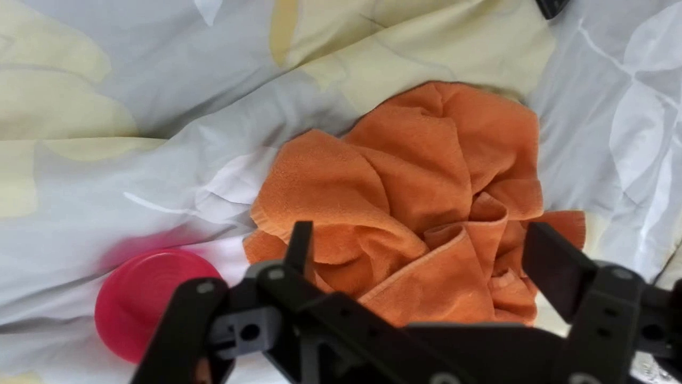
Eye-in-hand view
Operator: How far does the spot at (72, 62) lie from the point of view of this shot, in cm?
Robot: roughly 34.5 cm
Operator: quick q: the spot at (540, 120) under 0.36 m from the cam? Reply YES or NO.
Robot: NO
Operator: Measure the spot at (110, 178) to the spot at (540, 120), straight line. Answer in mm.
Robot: roughly 532 mm
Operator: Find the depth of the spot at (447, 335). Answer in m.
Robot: roughly 0.092 m
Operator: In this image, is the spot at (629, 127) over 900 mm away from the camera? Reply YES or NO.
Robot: NO
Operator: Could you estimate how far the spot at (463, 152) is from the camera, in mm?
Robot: roughly 484 mm
